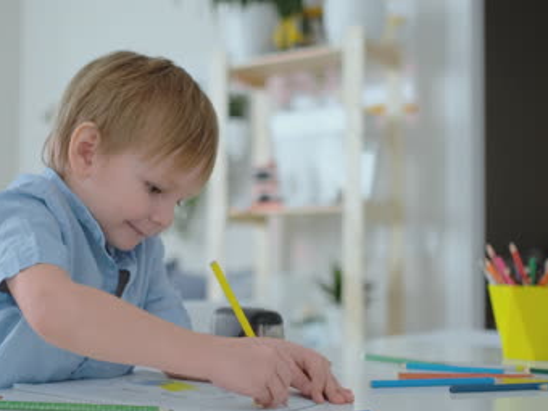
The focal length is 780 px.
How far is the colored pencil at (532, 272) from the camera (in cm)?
106.7
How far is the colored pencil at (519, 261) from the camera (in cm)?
106.1
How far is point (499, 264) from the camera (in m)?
1.082
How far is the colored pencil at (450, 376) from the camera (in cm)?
82.5
